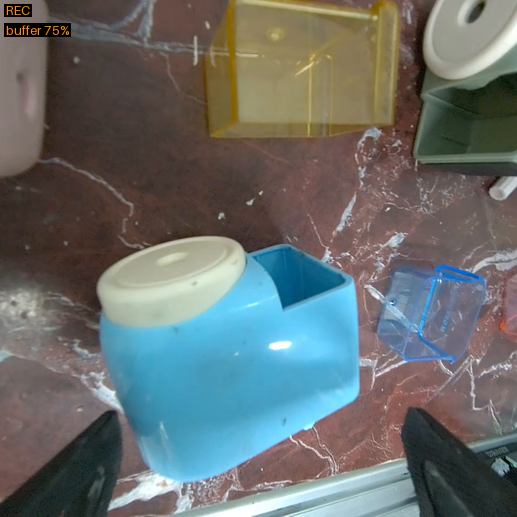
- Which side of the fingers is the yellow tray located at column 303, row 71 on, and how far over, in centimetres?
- The TCP must translate sideways to align with the yellow tray located at column 303, row 71, by 1.2 centimeters to the right.
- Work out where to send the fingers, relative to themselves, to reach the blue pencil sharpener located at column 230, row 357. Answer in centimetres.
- For the jaws to reach the blue pencil sharpener located at column 230, row 357, they need to travel 1.0 centimeters to the left, 2.4 centimeters up and 0.2 centimeters forward.
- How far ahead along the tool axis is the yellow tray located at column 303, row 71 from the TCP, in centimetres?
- Ignoring sideways offset, the yellow tray located at column 303, row 71 is ahead of the fingertips along the tool axis by 3.9 centimeters.
